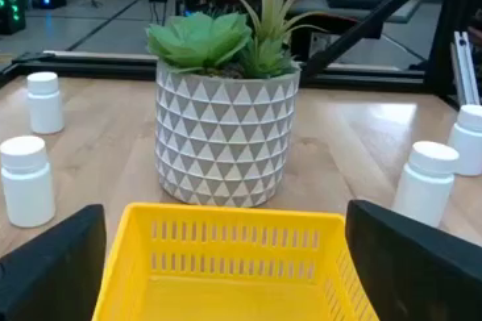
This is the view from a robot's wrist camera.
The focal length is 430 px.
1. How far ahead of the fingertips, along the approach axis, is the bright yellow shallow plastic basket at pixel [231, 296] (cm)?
14.6 cm along the approach axis.
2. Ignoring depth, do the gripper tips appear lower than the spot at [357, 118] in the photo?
Yes.
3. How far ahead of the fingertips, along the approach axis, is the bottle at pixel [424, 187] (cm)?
Roughly 22.6 cm ahead of the tips.
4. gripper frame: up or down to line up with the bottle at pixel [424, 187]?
You'd move down.
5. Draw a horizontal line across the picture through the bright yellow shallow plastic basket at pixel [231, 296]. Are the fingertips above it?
Yes.
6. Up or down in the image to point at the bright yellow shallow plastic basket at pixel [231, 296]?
Needs to go down.
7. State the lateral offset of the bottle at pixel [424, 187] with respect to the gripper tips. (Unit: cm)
Close to 19.2 cm to the right.
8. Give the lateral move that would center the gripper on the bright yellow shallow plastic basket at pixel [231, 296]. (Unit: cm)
Probably 2.2 cm to the right.
